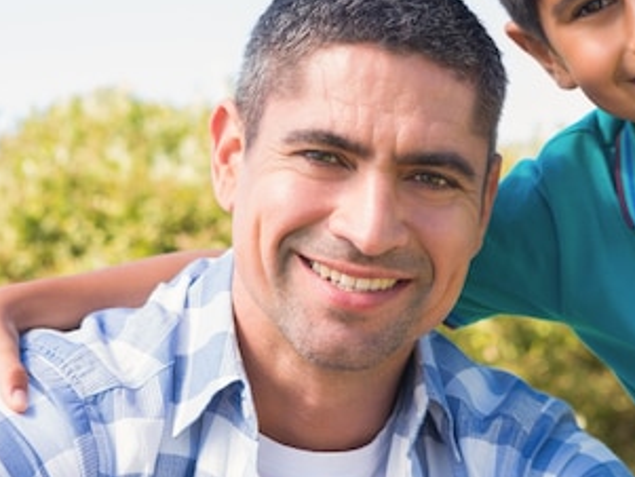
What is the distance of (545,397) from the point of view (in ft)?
8.86

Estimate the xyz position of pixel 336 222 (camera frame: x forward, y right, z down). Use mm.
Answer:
(2386, 32, -27)

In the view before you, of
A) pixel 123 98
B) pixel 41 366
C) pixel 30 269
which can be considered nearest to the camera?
pixel 41 366

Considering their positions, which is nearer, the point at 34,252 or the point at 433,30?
the point at 433,30

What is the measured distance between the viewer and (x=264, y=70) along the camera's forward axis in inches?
99.7

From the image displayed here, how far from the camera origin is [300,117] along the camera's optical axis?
2414mm

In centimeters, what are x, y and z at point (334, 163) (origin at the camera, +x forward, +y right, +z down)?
(242, 3, -13)

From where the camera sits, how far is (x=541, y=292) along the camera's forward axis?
9.58 feet

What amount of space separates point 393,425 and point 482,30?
741 millimetres

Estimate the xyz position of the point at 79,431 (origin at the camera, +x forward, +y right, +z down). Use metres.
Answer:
(2.27, -0.38, 0.31)

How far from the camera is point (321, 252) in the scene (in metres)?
2.40

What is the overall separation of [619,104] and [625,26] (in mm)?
168

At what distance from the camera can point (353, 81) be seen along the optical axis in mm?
2395

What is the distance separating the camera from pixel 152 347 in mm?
2458

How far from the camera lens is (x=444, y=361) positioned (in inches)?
107

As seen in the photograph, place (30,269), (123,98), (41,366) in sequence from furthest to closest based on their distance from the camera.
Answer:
(123,98), (30,269), (41,366)

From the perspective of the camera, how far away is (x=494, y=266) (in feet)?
9.53

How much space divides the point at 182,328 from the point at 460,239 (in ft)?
1.72

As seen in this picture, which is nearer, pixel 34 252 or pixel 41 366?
pixel 41 366

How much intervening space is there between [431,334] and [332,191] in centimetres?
47

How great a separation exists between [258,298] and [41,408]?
44cm

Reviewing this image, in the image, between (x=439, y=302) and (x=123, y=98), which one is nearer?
(x=439, y=302)

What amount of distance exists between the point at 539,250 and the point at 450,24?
0.62m
